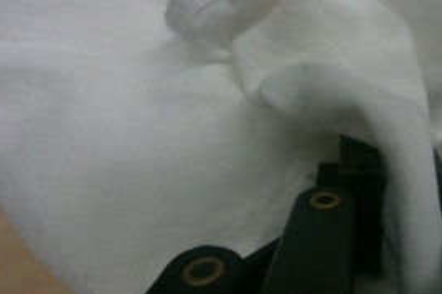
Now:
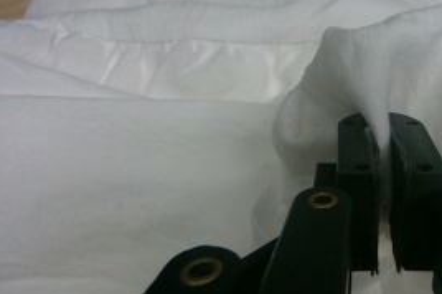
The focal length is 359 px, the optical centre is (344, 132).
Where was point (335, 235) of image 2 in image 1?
on the gripper
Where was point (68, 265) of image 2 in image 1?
out of view
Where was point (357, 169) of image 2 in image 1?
on the gripper
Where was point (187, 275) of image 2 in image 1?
on the gripper
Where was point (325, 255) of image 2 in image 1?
on the gripper
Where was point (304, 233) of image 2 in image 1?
on the gripper
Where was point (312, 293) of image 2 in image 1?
on the gripper
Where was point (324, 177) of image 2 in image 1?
on the gripper
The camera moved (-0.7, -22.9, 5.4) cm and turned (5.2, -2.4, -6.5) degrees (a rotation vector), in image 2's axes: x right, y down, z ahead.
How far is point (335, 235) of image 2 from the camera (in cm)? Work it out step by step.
Match in image 1: it moves with the camera, so can't triangulate
Estimated depth ≈ 6.4 cm
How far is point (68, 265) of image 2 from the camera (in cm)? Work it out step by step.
Match in image 1: out of view, so can't triangulate
Estimated depth ≈ 13.7 cm
